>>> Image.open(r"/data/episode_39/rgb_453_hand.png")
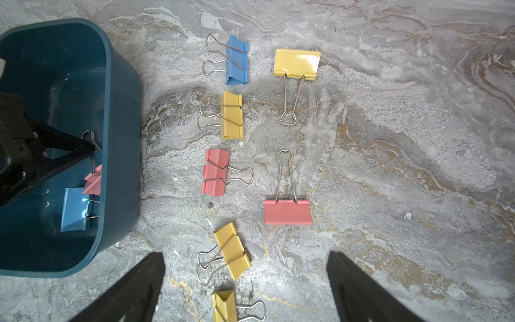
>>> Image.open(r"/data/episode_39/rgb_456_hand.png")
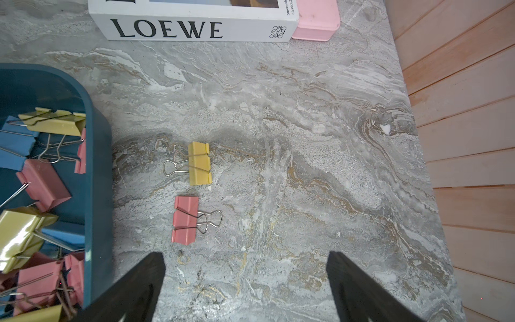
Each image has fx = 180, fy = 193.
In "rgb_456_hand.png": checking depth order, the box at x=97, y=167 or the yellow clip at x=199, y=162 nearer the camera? The box
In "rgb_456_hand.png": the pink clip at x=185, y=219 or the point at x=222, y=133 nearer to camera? The pink clip at x=185, y=219
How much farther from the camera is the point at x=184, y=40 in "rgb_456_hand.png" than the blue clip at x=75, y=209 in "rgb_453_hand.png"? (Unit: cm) 4.0 cm
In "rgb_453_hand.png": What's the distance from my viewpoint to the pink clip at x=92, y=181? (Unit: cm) Around 23.0 cm
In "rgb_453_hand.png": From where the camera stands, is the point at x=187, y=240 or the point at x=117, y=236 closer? The point at x=117, y=236
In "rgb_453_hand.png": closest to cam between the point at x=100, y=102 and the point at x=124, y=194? The point at x=124, y=194
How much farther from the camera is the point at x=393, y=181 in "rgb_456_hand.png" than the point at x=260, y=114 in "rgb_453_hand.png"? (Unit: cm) 7.7 cm
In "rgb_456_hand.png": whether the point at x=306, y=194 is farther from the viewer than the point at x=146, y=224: Yep
